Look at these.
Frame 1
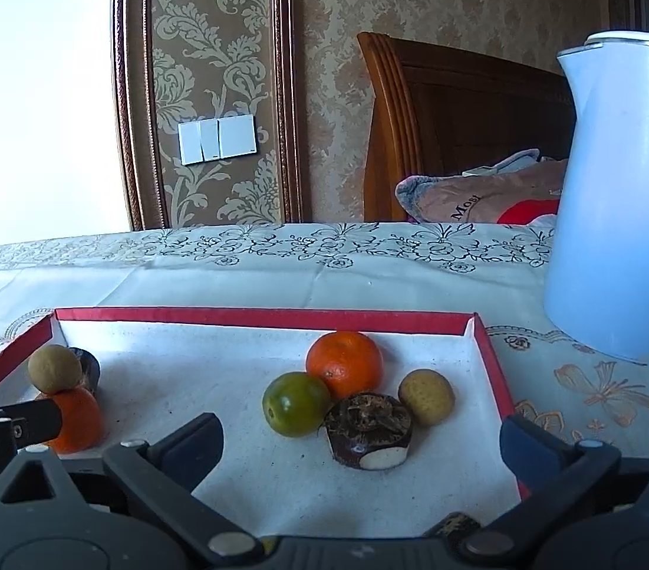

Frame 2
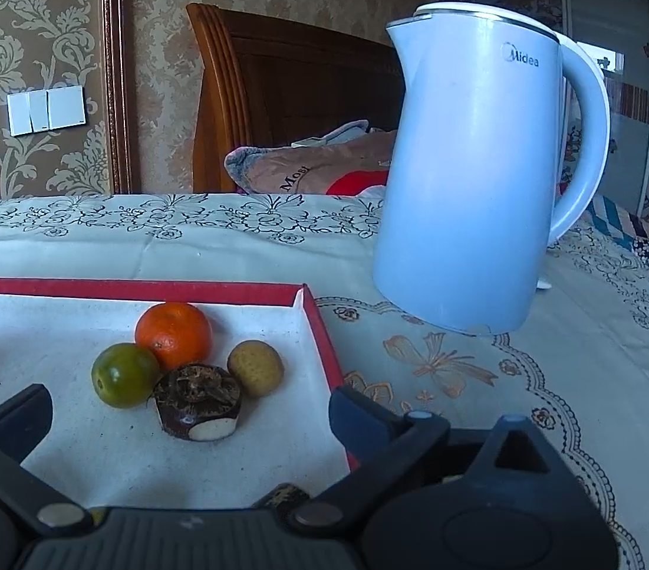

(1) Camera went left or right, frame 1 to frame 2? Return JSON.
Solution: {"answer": "right"}
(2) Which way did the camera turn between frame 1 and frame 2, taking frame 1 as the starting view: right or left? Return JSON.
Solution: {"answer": "right"}
